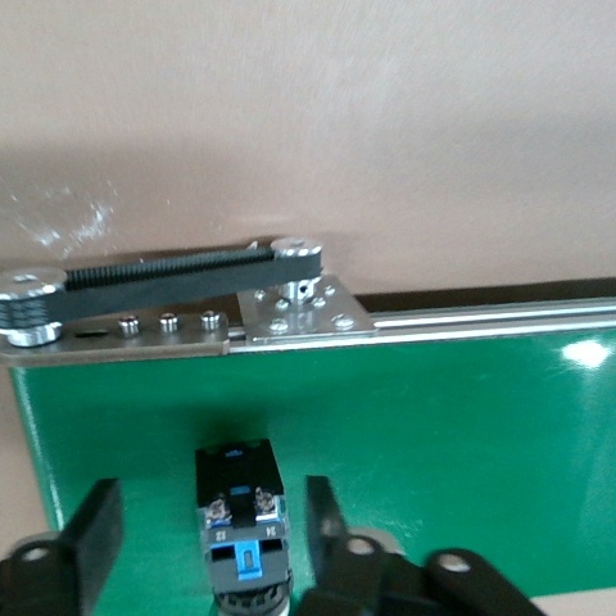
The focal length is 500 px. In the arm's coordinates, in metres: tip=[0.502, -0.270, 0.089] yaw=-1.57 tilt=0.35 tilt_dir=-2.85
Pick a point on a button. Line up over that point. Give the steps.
Button: pixel (239, 485)
Where the gripper would land: (213, 498)
Gap right in the image ≈ 0.009 m
Gap up in the image ≈ -0.001 m
Image right, in the arm's axes = (cos(yaw), sin(yaw)) = (cos(-1.57), sin(-1.57)) = (0.001, -1.000)
Image up, in the arm's axes = (-sin(yaw), cos(yaw)) = (1.000, 0.001)
Move = gap right · image right + gap up · image up = 0.009 · (0.001, -1.000) + (-0.001) · (1.000, 0.001) = (-0.001, -0.009) m
Goal = tip + move = (0.502, -0.270) + (-0.001, -0.009) = (0.501, -0.279) m
Length of the move = √((-0.001)² + (-0.009)²) = 0.009 m
Lined up before moving (within 0.02 m)? 0.009 < 0.02, so yes
